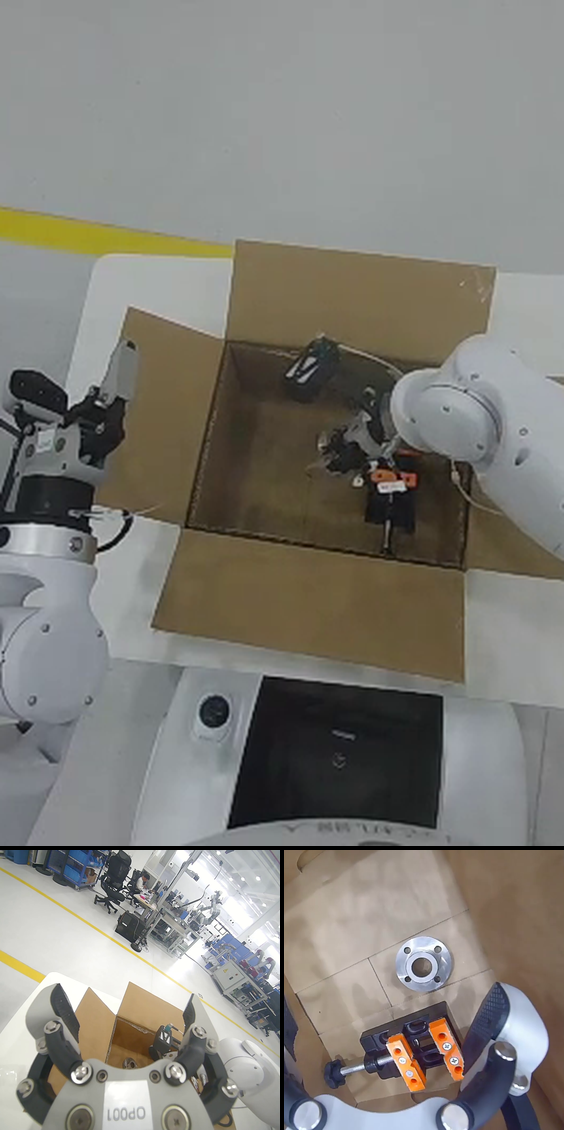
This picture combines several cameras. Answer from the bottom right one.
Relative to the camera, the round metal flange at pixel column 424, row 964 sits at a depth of 214 mm.
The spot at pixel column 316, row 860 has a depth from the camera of 182 mm.
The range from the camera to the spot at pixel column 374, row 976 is 222 mm.
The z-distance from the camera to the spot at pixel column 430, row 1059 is 229 mm.
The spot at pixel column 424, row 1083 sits 219 mm from the camera.
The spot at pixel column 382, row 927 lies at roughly 205 mm from the camera.
